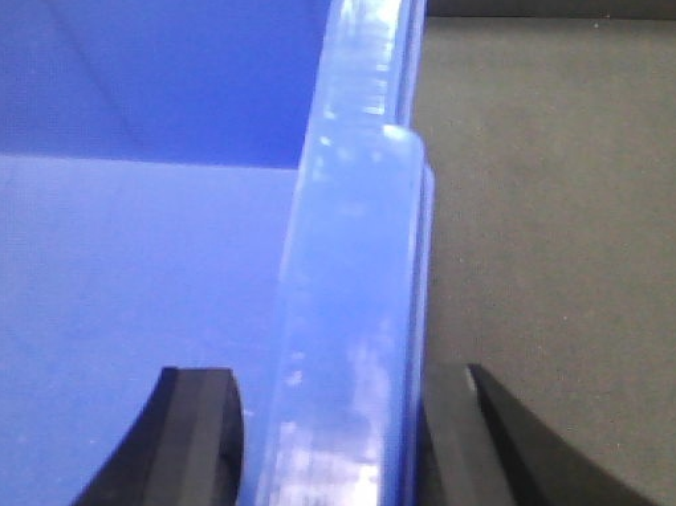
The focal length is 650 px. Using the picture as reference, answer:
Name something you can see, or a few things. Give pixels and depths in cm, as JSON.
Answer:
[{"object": "dark grey woven belt", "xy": [578, 228], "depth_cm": 66.0}, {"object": "blue bin", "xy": [62, 280], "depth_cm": 30.1}]

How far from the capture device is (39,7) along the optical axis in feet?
0.796

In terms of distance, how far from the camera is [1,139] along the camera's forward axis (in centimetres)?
32.0

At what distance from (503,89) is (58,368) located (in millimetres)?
675

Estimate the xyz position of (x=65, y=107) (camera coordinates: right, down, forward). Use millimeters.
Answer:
(-126, -67, 297)

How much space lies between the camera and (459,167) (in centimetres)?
73.0

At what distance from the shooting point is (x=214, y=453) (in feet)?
0.281

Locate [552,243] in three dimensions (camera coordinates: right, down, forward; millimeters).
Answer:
(208, -10, 648)

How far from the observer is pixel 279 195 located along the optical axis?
1.028 ft

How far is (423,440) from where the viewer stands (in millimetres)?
95

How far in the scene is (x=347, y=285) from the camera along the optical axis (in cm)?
10.6

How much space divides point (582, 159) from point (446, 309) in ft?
0.865

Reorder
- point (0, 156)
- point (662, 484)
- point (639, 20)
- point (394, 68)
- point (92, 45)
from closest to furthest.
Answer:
1. point (394, 68)
2. point (92, 45)
3. point (0, 156)
4. point (662, 484)
5. point (639, 20)

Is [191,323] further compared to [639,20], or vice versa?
[639,20]

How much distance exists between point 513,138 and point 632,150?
4.98 inches

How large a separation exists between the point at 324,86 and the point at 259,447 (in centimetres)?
7.1

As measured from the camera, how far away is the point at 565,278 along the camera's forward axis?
24.29 inches

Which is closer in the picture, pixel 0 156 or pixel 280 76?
pixel 280 76
